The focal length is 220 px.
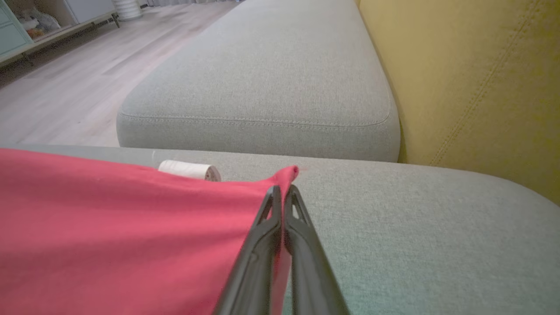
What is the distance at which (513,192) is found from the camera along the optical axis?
8.41 inches

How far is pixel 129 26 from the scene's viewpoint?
219.1 centimetres

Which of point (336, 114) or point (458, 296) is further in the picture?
point (336, 114)

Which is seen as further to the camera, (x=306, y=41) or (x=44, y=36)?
(x=44, y=36)

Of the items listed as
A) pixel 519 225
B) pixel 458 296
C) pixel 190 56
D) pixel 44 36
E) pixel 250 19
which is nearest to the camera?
pixel 458 296

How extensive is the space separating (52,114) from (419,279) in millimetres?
1623

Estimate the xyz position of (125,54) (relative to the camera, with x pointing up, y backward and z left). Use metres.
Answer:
(0.910, -1.589, 1.168)

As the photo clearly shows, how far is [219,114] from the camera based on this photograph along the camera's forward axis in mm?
363

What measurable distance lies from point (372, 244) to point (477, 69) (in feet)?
0.818

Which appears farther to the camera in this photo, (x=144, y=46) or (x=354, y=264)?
(x=144, y=46)

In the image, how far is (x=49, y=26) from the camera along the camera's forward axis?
5.519ft

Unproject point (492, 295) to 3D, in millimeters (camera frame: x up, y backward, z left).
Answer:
(-81, -136, -143)

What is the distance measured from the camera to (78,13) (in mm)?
1780

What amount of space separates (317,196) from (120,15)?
3328 mm

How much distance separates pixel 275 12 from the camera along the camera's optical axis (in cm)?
69.4

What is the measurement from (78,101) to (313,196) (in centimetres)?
153.9

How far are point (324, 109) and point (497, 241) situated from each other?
262 mm

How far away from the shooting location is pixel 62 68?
1.506 m

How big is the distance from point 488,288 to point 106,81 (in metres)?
1.794

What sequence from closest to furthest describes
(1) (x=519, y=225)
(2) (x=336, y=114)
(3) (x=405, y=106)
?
(1) (x=519, y=225)
(2) (x=336, y=114)
(3) (x=405, y=106)

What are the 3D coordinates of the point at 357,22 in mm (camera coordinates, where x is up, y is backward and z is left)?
(475, -657, -241)

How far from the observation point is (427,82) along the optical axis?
0.323m

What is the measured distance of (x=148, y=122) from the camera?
0.382 meters
